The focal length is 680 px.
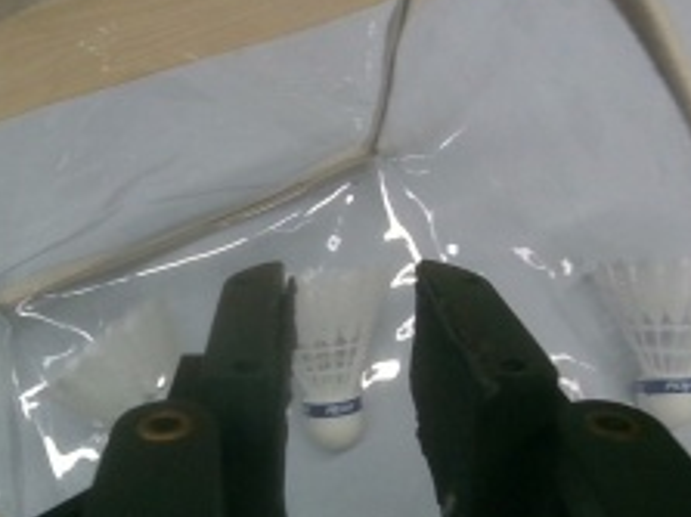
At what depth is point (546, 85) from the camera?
15.47 inches

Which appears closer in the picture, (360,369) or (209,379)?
(209,379)

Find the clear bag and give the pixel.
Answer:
[140, 239]

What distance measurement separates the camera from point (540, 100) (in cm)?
38.9

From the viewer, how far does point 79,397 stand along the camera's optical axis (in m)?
0.299

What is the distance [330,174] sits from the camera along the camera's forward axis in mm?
350

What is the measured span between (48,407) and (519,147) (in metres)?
0.276

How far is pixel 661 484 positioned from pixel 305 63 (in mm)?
339

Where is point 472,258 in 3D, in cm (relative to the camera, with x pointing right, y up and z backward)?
(6.4, 0.0, -35.1)

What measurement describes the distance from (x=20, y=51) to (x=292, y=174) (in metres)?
0.165

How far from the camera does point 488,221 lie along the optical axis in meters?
0.359

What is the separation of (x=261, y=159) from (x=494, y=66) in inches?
5.74

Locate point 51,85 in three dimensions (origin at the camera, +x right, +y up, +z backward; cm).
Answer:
(-15.7, 9.3, -34.8)

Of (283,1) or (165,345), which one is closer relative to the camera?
(165,345)

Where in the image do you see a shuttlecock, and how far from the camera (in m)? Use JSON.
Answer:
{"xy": [333, 357], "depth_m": 0.282}

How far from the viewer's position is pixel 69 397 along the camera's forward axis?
0.978ft

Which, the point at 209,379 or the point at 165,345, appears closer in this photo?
the point at 209,379

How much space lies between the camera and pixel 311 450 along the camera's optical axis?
30.4 centimetres

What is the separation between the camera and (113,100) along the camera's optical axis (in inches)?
13.74
